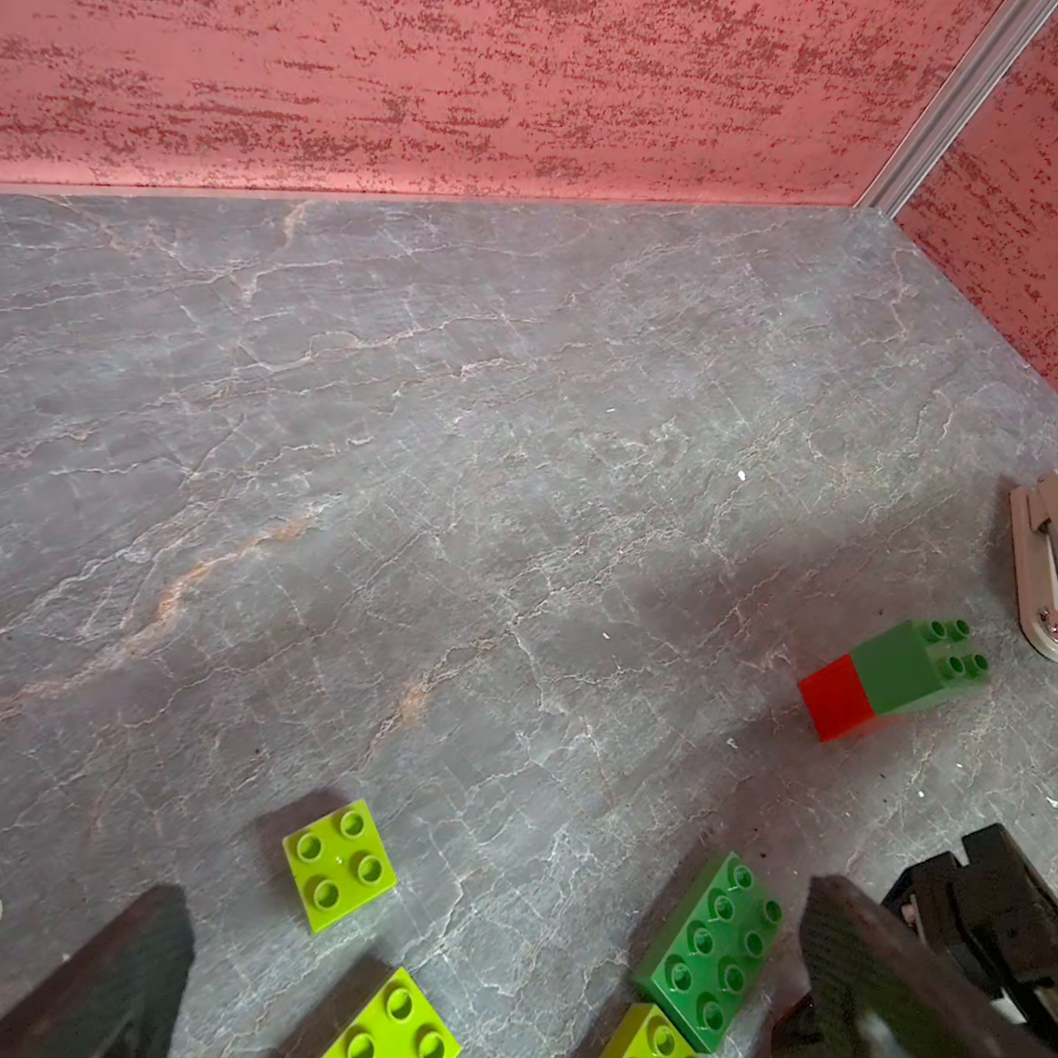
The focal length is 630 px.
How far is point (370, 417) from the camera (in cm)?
35.9
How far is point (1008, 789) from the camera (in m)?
0.354
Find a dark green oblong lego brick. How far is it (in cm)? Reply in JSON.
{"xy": [712, 943], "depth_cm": 24.6}
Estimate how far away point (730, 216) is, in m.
0.620
